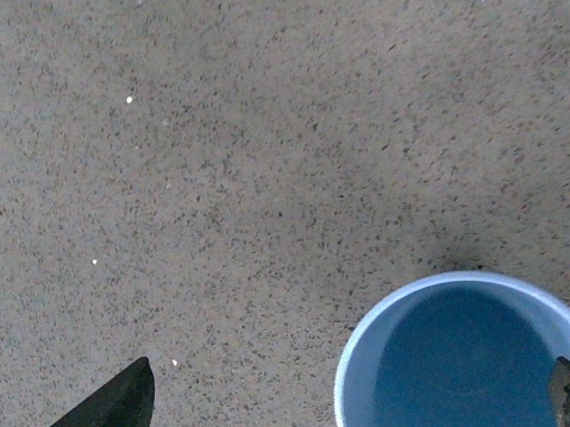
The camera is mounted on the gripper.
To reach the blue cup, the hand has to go right.
